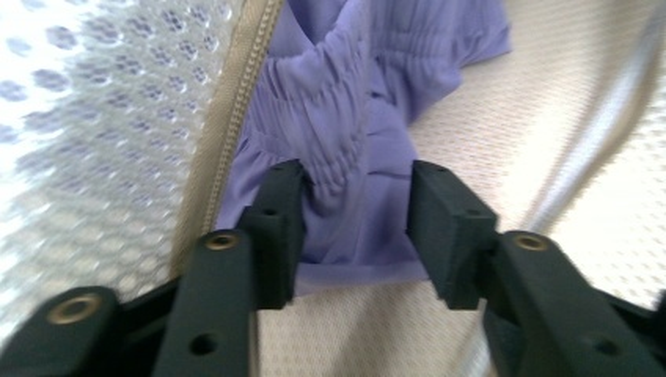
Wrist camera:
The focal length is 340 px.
Q: how far apart the spot at pixel <621, 117> and the beige zipper tape at pixel <236, 101>
Answer in a sentence.
A: The distance separating the spot at pixel <621, 117> and the beige zipper tape at pixel <236, 101> is roughly 0.144 m.
Q: i need the depth for the beige zipper tape at pixel <236, 101>
Answer in a sentence.
A: The distance between the lens and the beige zipper tape at pixel <236, 101> is 0.080 m.
Q: Camera distance of the spot at pixel <341, 131>? Answer in a sentence.
A: From the look of it, the spot at pixel <341, 131> is 0.102 m from the camera.
Q: What's the distance from my viewpoint to the spot at pixel <621, 117>? Answer in a sentence.
A: The camera depth at the spot at pixel <621, 117> is 0.131 m.
Q: Please report the distance between the lens and the spot at pixel <288, 230>. Answer in a sentence.
A: From the look of it, the spot at pixel <288, 230> is 0.081 m from the camera.
Q: The spot at pixel <280, 360> — depth? Answer in a sentence.
A: The distance from the camera to the spot at pixel <280, 360> is 0.128 m.
